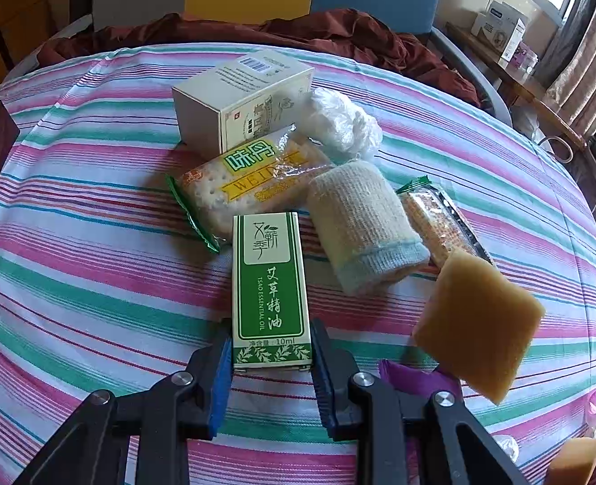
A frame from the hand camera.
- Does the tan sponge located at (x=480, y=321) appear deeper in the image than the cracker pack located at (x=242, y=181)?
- No.
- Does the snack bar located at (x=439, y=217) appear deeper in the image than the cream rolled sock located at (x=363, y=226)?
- Yes.
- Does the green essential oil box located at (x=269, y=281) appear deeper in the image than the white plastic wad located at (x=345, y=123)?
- No.
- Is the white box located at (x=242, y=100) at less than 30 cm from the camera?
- Yes.
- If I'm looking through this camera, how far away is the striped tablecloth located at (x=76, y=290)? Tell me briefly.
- The striped tablecloth located at (x=76, y=290) is at a depth of 0.122 m.
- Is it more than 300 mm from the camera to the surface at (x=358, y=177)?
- No.
